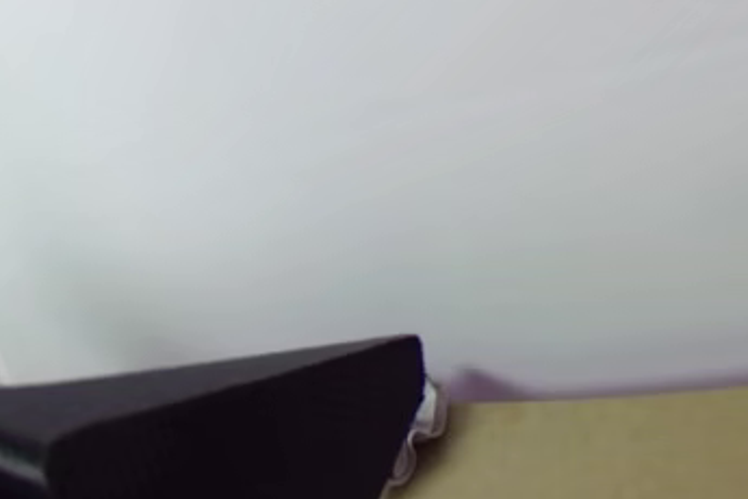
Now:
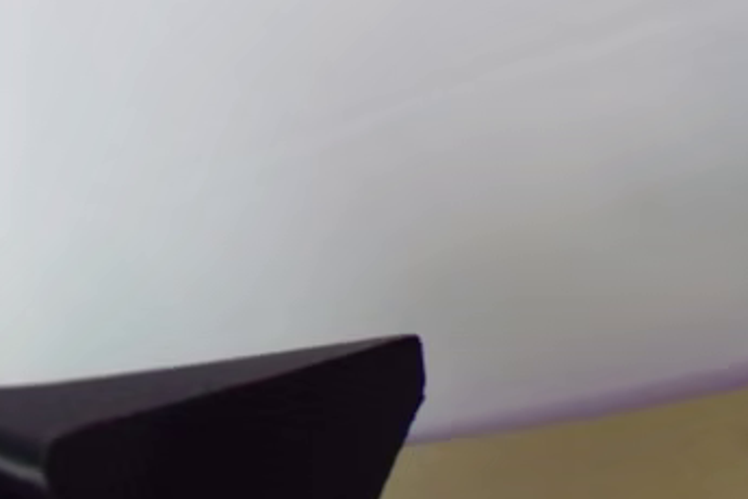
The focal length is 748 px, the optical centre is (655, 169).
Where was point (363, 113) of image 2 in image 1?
[576, 75]
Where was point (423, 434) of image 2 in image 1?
[575, 391]
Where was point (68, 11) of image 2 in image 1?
out of view
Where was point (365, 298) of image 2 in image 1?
[544, 253]
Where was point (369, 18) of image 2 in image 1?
out of view
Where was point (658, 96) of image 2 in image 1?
out of view
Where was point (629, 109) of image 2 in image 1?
out of view
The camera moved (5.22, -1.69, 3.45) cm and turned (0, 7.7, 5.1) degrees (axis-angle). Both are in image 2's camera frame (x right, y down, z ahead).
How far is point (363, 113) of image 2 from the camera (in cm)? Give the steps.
In image 1: (576, 75)
Lens distortion: too large to triangulate
Estimated depth ≈ 38.6 cm
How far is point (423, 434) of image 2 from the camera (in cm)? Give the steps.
In image 1: (575, 391)
Lens distortion: too large to triangulate
Estimated depth ≈ 51.5 cm
